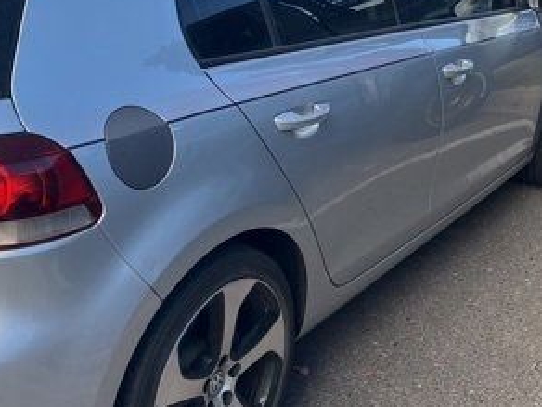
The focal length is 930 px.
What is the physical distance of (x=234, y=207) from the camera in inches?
88.9

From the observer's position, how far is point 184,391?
232 centimetres

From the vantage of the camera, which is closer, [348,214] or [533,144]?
[348,214]

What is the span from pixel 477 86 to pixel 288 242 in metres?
1.29

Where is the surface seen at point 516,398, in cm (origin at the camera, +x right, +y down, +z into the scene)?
(79, 62, 301)

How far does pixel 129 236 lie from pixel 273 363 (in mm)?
835

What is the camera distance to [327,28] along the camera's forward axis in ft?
9.01

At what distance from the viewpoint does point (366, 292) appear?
369cm

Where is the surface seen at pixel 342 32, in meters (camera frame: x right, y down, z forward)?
(0.22, -0.52, 2.81)

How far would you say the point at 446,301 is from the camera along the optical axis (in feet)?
11.8

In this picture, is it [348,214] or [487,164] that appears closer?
[348,214]

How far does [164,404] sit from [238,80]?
80cm

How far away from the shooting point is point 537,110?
4.20 metres

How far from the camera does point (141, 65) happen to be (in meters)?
2.10

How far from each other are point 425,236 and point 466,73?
0.63 m

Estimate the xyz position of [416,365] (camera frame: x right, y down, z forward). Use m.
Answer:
(0.50, 0.55, 3.20)

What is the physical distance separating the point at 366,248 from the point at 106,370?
1177 millimetres

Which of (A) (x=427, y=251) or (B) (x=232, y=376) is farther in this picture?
(A) (x=427, y=251)

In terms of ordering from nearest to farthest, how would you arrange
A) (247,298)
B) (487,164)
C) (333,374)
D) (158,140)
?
(158,140) < (247,298) < (333,374) < (487,164)

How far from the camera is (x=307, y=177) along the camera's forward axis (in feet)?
8.34

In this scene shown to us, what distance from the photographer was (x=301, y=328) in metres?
2.81

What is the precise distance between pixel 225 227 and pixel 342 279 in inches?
30.9

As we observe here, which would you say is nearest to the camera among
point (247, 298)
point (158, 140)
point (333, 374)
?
point (158, 140)
